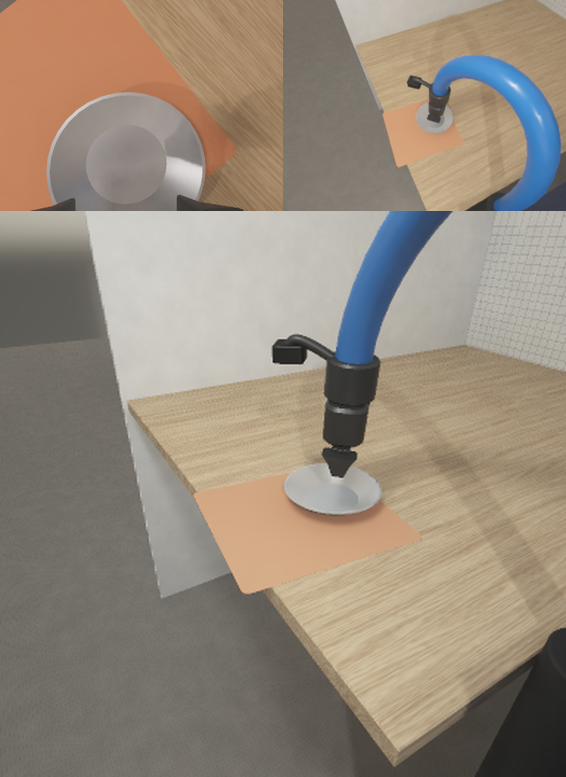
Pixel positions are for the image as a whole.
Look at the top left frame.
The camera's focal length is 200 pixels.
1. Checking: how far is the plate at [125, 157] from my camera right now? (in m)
Approximately 0.212 m.
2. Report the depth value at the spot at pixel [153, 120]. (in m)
0.208 m from the camera.
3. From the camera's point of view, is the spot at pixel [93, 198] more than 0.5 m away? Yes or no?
No
